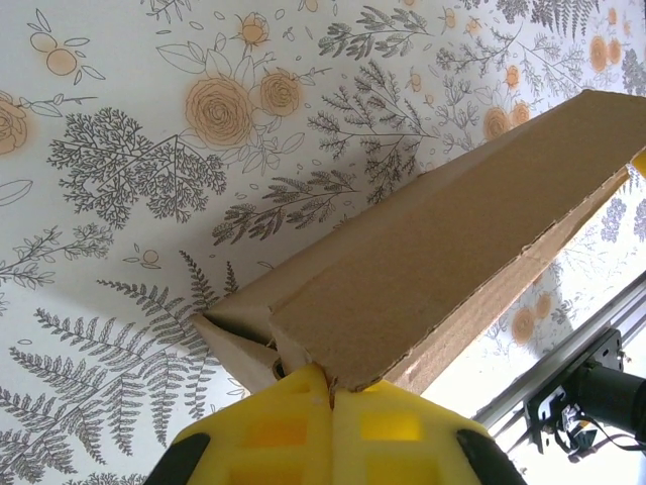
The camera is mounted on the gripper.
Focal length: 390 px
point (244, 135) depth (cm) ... 24
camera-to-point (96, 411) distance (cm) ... 20
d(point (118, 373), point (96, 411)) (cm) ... 2
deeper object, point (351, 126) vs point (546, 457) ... point (546, 457)
